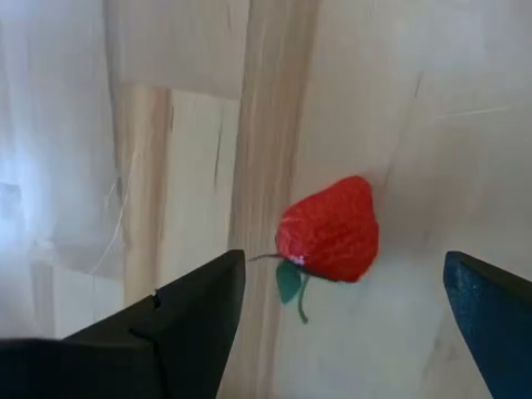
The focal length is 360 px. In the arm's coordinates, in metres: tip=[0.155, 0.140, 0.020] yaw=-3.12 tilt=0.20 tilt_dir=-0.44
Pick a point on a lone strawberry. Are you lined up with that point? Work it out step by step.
Lone strawberry: at (331, 232)
Spot straight below the gripper: (346, 265)
Error right in the image ≈ -0.005 m
Error up in the image ≈ 0.011 m
Image right, in the arm's axes = (cos(yaw), sin(yaw)) = (cos(-3.12), sin(-3.12)) = (-1.000, -0.022)
Image up, in the arm's axes = (-sin(yaw), cos(yaw)) = (0.022, -1.000)
Move = error right * image right + error up * image up = -0.005 * (-1.000, -0.022) + 0.011 * (0.022, -1.000) = (0.005, -0.011) m
Goal = tip + move = (0.155, 0.140) + (0.005, -0.011) = (0.160, 0.129) m
Distance to move = sqrt(0.005^2 + (-0.011)^2) = 0.012 m
Lined up (within 0.02 m)? 0.012 < 0.02, so yes
